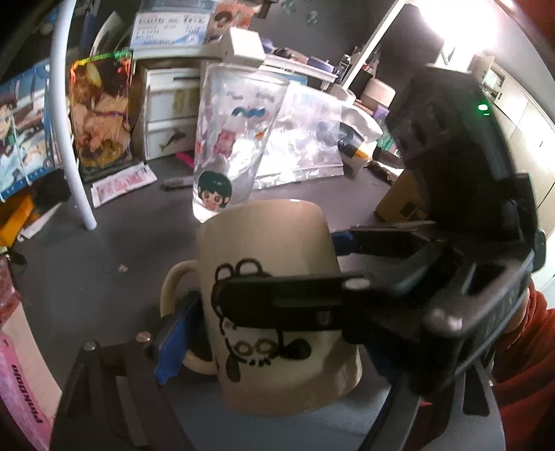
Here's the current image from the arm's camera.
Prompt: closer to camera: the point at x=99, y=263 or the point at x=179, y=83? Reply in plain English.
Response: Of the point at x=99, y=263 and the point at x=179, y=83, the one in front from the camera's view is the point at x=99, y=263.

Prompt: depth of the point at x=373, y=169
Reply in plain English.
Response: Seen from the camera, the point at x=373, y=169 lies at a depth of 16.9 in.

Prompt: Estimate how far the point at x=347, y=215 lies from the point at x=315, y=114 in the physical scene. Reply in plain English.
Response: The real-world distance between the point at x=315, y=114 and the point at x=347, y=215 is approximately 6.4 in.

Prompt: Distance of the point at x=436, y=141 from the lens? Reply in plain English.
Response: From the viewpoint of this photo, the point at x=436, y=141 is 3.1 in away.

